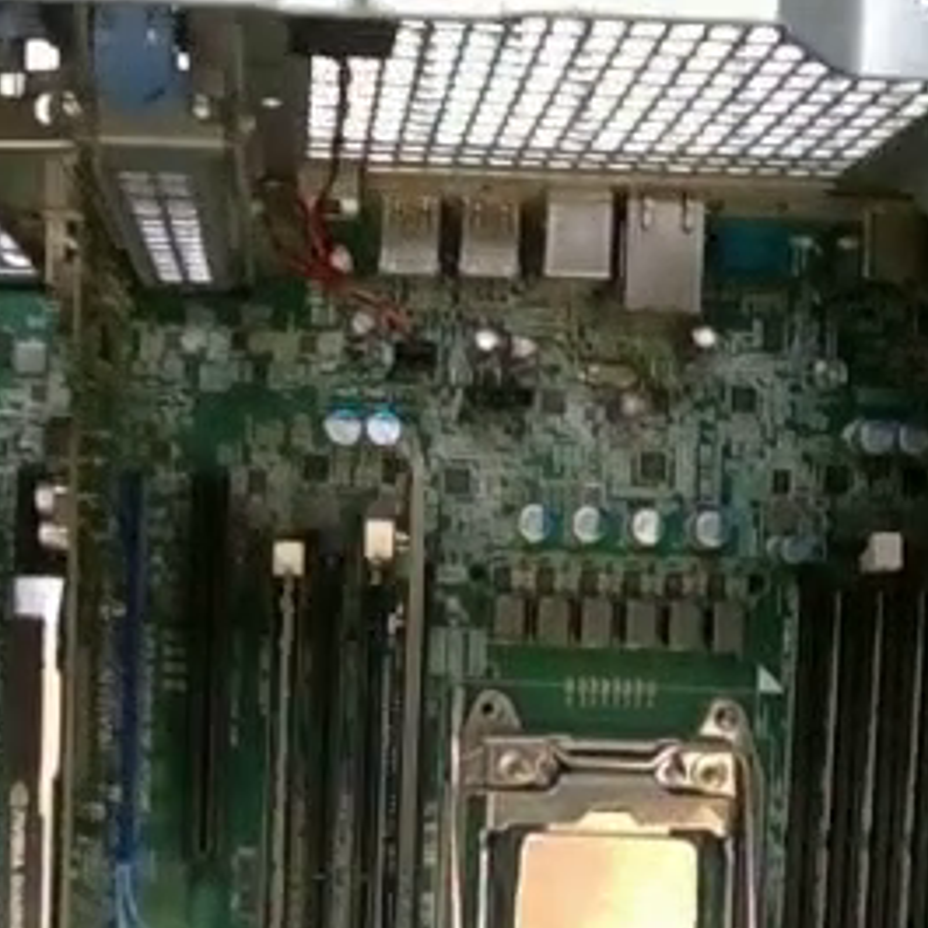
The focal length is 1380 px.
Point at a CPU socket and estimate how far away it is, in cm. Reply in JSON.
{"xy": [607, 870], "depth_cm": 32.4}
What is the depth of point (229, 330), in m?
0.325
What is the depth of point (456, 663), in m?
0.328
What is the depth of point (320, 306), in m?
0.325
